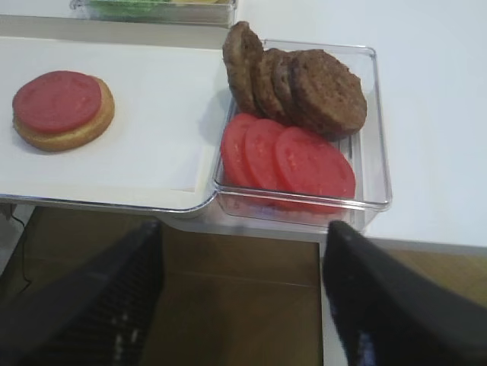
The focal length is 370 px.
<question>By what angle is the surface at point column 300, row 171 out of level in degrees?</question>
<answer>approximately 26 degrees</answer>
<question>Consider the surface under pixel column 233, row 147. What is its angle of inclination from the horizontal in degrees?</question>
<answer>approximately 26 degrees</answer>
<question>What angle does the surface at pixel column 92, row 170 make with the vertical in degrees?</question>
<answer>approximately 88 degrees</answer>
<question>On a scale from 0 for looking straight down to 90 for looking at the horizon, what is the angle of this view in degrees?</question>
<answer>approximately 34 degrees</answer>
